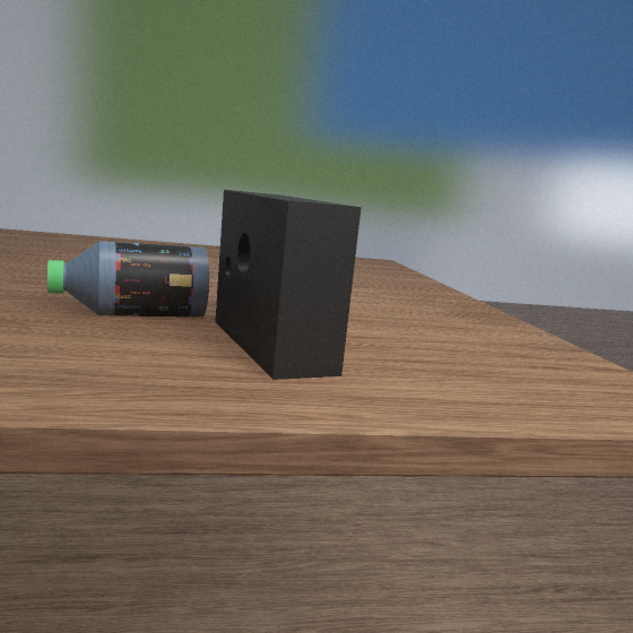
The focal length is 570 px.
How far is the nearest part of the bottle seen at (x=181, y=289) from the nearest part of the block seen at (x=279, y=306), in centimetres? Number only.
1
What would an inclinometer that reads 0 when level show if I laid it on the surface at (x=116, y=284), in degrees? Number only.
87
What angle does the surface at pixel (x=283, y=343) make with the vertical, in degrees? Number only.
0
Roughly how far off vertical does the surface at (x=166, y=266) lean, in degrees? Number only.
34
